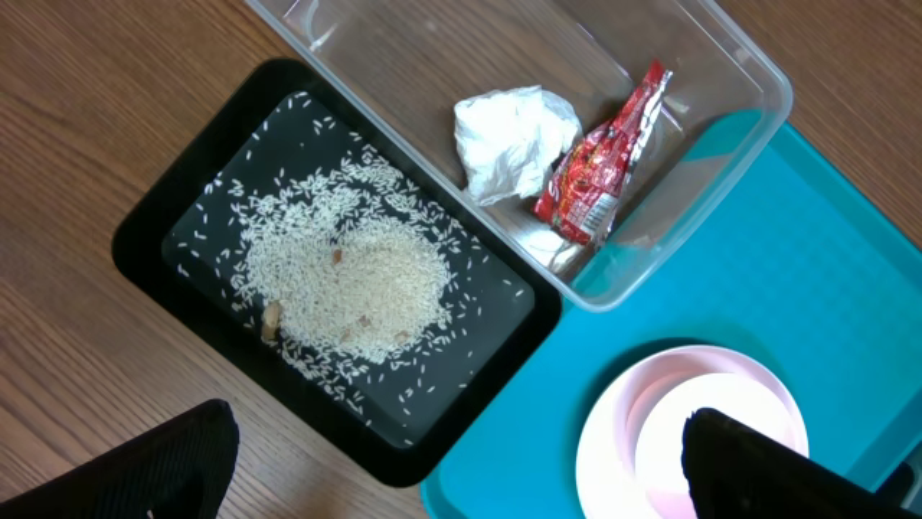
Input: Left of the end effector or right of it, where's the red wrapper at column 578, row 202?
(1) right
(2) left
Output: 1
Input: Is the separation between the black tray at column 162, row 224 and the tool tip below 400 millimeters?
(1) Yes
(2) No
Output: 1
Input: The white dish at column 612, row 496 — how much sideways and how much up or down to line up?
(1) right by 122 millimeters / up by 264 millimeters
(2) left by 122 millimeters / up by 264 millimeters
(3) left by 122 millimeters / down by 264 millimeters
(4) right by 122 millimeters / down by 264 millimeters
Output: 4
Input: Forward distance along the approach axis, fingertips to the white dish at column 612, row 496?
(1) 184 millimeters
(2) 35 millimeters
(3) 61 millimeters
(4) 106 millimeters
Output: 1
